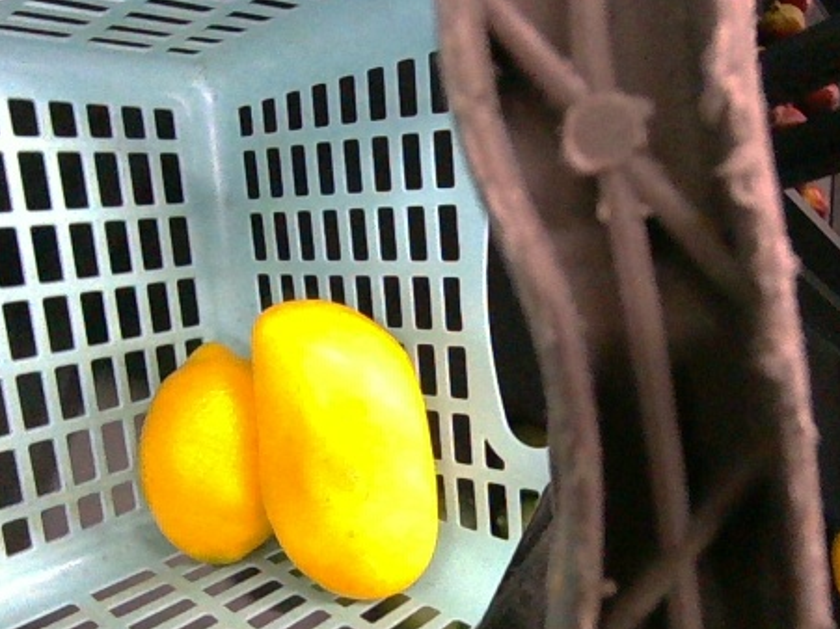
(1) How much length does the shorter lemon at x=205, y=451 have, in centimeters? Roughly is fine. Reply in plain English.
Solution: The estimated length of the shorter lemon at x=205, y=451 is 8 cm.
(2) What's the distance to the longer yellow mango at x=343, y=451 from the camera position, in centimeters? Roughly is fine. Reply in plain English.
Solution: The range from the camera to the longer yellow mango at x=343, y=451 is 26 cm.
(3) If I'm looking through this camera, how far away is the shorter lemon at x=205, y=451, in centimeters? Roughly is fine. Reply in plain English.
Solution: The camera sees the shorter lemon at x=205, y=451 at a depth of 27 cm.
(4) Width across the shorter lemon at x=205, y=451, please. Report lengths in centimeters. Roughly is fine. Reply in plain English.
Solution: Measured across, the shorter lemon at x=205, y=451 comes to 5 cm.
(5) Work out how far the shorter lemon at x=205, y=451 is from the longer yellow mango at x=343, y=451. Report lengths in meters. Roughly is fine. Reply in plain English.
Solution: Going straight from the shorter lemon at x=205, y=451 to the longer yellow mango at x=343, y=451 covers 0.05 m.
